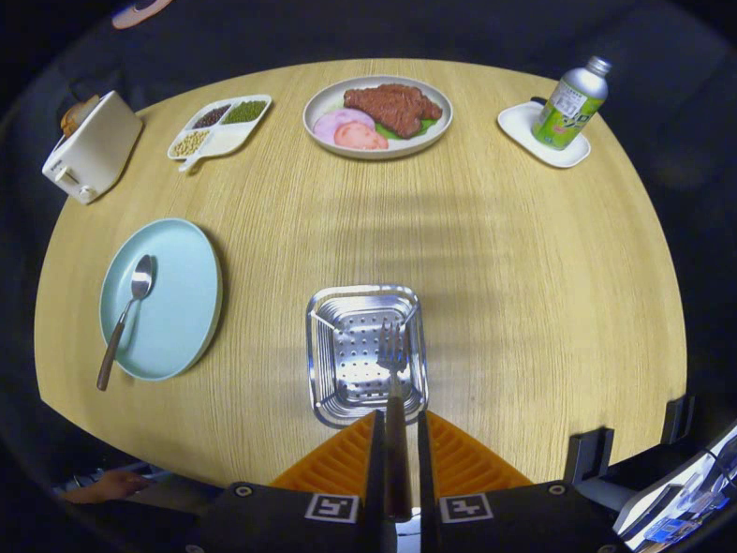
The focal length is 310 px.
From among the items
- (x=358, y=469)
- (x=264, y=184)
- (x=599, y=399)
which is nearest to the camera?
(x=358, y=469)

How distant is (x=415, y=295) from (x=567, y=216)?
0.228 meters

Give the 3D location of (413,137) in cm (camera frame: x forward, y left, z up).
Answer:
(35.5, -5.3, 20.6)

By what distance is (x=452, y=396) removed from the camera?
0.869ft

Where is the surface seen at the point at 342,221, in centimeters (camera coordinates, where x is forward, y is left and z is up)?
(32.9, 2.9, 6.8)

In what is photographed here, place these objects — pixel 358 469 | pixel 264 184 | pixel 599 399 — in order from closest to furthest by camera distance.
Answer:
1. pixel 358 469
2. pixel 599 399
3. pixel 264 184

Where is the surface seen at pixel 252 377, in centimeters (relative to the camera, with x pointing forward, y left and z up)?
(28.1, 12.1, -11.4)

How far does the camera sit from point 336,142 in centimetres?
35.0

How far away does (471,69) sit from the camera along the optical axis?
0.434m

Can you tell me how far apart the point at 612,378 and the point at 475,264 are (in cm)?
22.8

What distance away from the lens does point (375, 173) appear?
0.347 meters

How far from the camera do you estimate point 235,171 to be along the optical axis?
1.209ft

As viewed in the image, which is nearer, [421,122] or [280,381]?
[280,381]

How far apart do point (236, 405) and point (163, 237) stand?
0.817ft

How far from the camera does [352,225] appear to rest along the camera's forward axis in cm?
32.7

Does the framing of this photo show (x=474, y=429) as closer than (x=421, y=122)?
Yes

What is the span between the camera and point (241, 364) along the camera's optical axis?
0.286 meters

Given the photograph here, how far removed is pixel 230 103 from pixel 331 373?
1.722 ft

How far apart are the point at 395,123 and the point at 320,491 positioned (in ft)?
1.347

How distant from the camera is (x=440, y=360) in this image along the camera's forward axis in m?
0.277

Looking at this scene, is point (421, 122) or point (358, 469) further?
point (421, 122)

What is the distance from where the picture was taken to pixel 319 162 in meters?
0.359

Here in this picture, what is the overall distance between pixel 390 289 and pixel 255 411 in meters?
0.199
